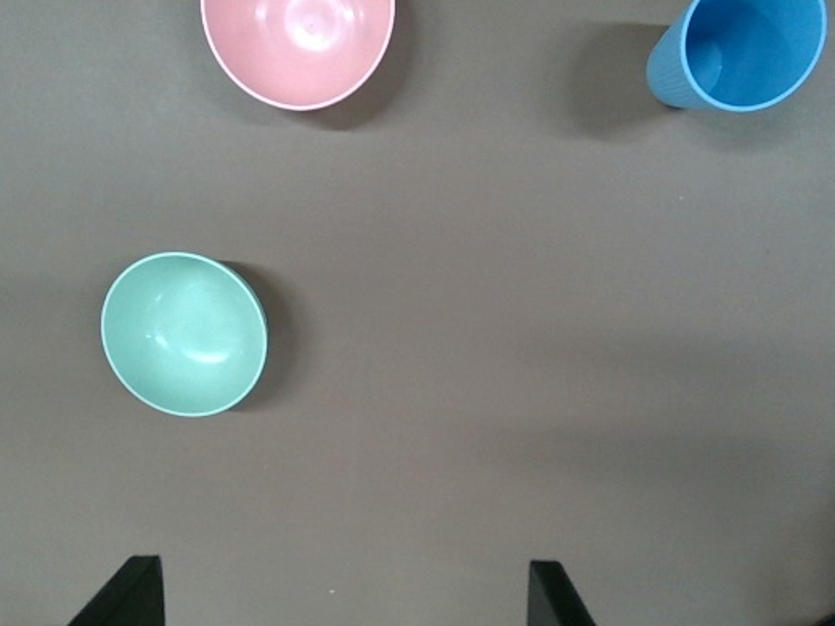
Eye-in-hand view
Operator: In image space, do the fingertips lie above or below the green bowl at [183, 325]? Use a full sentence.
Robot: The fingertips appear below the green bowl at [183, 325] in the image.
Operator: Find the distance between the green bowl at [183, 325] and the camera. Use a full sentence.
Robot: The distance between the lens and the green bowl is 0.542m.
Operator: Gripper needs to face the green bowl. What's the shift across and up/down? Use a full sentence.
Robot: You point straight at the green bowl after moving 0.168m left and 0.035m up.
